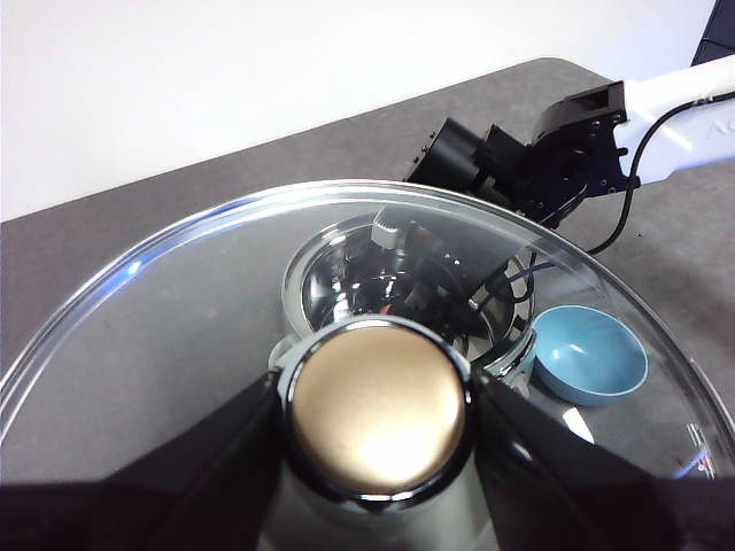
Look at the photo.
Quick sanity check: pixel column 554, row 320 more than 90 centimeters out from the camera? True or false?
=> False
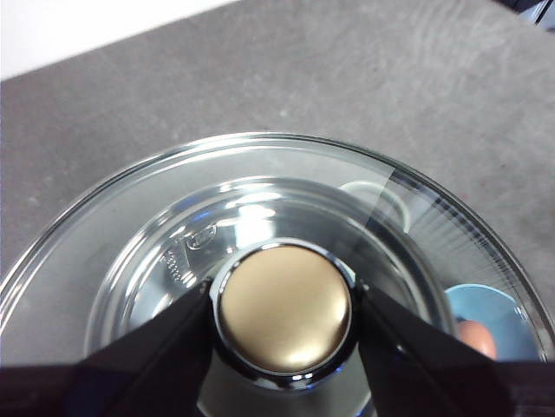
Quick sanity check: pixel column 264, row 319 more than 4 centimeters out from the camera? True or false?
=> True
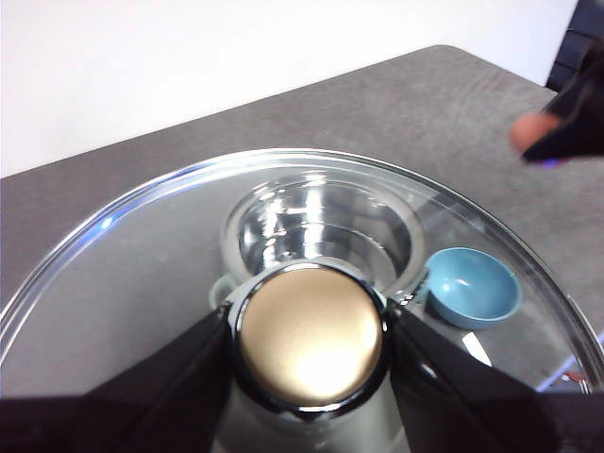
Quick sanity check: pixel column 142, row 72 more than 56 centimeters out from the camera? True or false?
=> True
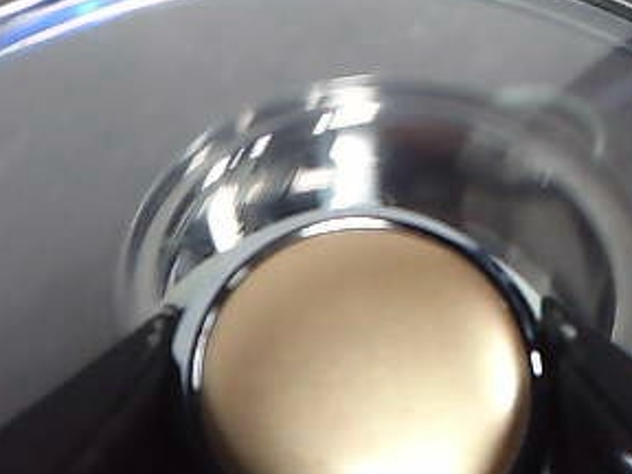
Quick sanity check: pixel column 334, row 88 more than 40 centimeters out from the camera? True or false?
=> False
